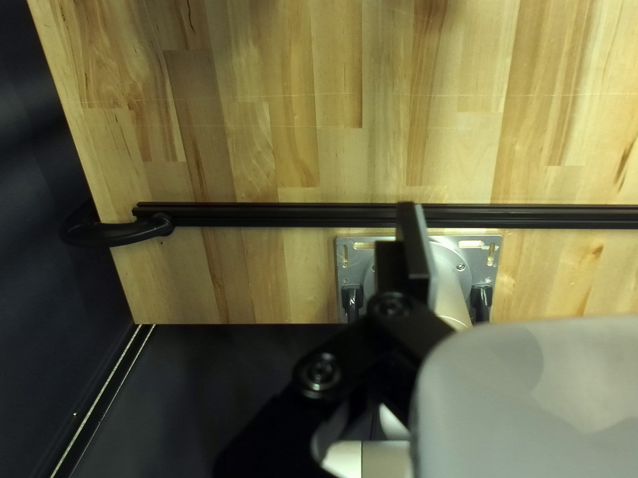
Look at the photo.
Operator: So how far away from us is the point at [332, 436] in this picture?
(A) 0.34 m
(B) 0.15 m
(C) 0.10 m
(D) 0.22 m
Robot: (C) 0.10 m
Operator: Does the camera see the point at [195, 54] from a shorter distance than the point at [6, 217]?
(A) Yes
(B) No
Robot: (A) Yes
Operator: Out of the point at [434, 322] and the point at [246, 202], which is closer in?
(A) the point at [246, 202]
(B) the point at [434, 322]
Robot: (B) the point at [434, 322]
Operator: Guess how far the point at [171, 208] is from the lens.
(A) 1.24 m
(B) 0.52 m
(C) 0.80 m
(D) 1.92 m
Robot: (B) 0.52 m
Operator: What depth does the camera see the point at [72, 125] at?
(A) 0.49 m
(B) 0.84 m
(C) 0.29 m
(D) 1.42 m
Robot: (A) 0.49 m
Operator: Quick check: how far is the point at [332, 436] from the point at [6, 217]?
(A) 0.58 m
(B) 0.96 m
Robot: (A) 0.58 m
